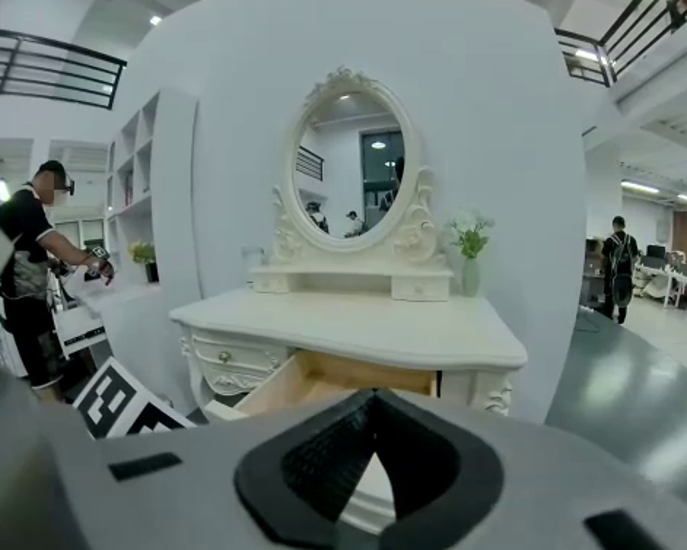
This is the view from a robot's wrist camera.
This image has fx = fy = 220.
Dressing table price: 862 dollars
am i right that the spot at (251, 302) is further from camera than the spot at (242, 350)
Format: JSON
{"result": true}
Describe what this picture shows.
A wide-angle view over a dark gripper shows a cream vanity table with an ornate mirror and an open drawer, with people standing to the left and right in a large indoor space.
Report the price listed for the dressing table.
The dressing table is listed at 862 dollars.
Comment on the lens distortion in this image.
Strong wide-angle, fisheye-like distortion
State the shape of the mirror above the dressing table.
The mirror is oval.
